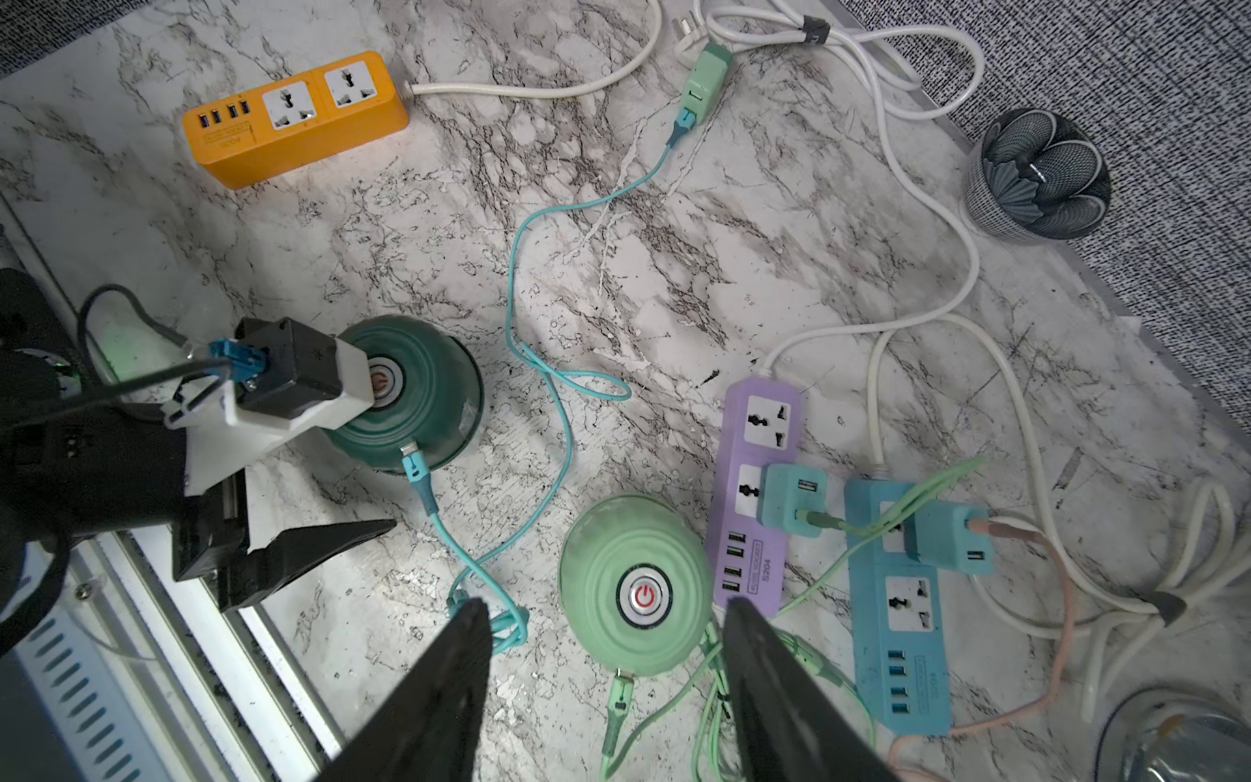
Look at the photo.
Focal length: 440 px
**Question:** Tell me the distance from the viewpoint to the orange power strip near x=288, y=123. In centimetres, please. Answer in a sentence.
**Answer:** From the lens, the orange power strip near x=288, y=123 is about 35.3 cm away.

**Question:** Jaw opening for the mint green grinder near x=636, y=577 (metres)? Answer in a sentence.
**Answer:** The physical width of the mint green grinder near x=636, y=577 comes out to 0.079 m.

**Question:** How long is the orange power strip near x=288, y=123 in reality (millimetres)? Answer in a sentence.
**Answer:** The longest side of the orange power strip near x=288, y=123 is approximately 160 mm.

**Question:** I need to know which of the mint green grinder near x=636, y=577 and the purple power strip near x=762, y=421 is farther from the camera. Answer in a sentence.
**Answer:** When the mint green grinder near x=636, y=577 and the purple power strip near x=762, y=421 are compared by camera distance, the farther is the purple power strip.

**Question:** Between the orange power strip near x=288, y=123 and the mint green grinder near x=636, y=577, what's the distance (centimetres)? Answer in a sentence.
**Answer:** The 3D distance between the orange power strip near x=288, y=123 and the mint green grinder near x=636, y=577 comes to 41.6 cm.

